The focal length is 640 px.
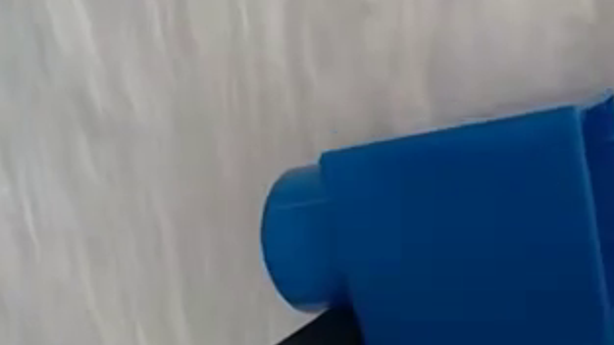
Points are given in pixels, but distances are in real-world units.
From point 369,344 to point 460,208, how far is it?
24 millimetres

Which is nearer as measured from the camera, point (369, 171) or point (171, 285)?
point (369, 171)

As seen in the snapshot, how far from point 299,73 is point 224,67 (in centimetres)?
1.5

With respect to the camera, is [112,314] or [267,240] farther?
[112,314]

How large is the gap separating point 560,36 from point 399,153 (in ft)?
0.115

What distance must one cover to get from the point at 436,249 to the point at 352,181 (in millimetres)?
15

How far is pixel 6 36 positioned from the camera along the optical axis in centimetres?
14.9

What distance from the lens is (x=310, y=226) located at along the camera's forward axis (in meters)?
0.096

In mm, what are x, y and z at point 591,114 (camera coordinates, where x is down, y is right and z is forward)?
(-8, 39, 82)

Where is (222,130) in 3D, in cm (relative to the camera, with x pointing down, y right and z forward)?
(-0.8, -1.5, 12.9)

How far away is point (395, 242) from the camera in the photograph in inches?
3.34

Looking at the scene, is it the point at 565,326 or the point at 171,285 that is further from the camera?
the point at 171,285

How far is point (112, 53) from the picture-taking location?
13.7 centimetres

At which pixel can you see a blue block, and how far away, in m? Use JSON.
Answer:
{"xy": [479, 306], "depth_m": 0.080}

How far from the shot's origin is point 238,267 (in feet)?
0.436

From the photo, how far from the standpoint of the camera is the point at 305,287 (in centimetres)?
9.8

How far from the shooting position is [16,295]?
165 mm

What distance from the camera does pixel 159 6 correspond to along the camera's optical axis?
130 mm
